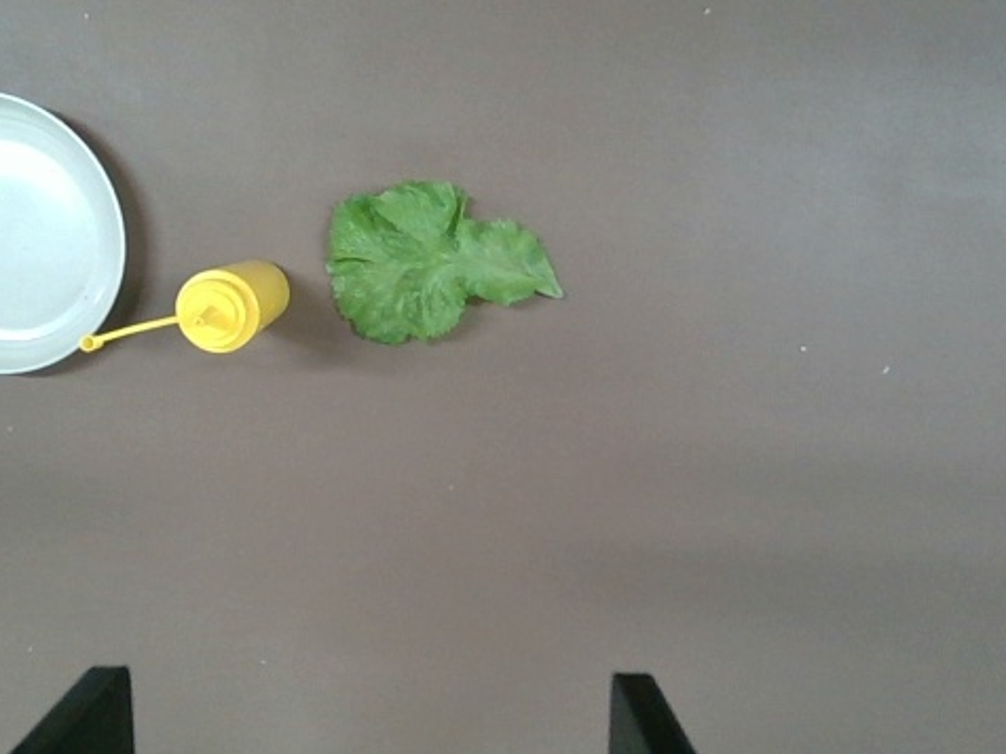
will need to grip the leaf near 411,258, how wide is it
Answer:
approx. 142 mm
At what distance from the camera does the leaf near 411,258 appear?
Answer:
approx. 589 mm
